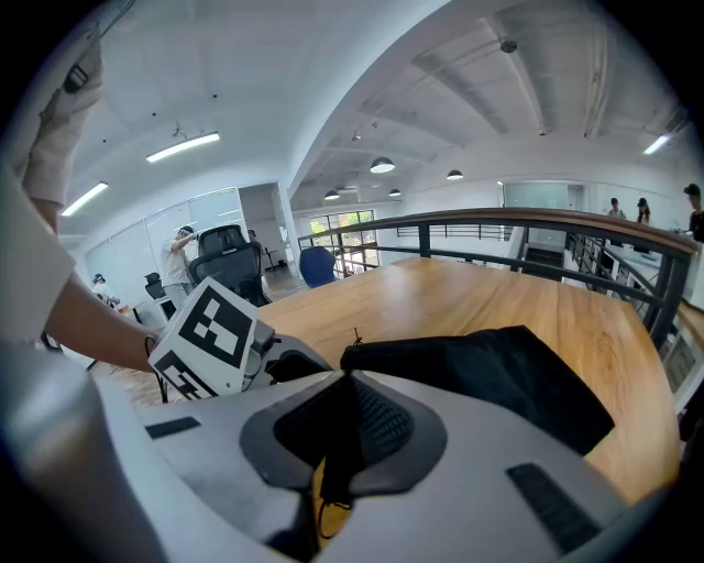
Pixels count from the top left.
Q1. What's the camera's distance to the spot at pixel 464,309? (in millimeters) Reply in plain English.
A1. The spot at pixel 464,309 has a depth from the camera of 353 mm.

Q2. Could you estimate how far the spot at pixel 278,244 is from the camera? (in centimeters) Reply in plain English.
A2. Along the camera's viewing axis, the spot at pixel 278,244 is 534.2 cm out.

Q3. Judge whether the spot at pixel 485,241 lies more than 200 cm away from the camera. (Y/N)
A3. Y

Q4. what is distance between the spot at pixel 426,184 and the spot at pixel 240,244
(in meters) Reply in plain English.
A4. The real-world distance between the spot at pixel 426,184 and the spot at pixel 240,244 is approximately 6.862 m.

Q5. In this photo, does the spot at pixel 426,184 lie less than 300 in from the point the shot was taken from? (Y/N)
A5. Y

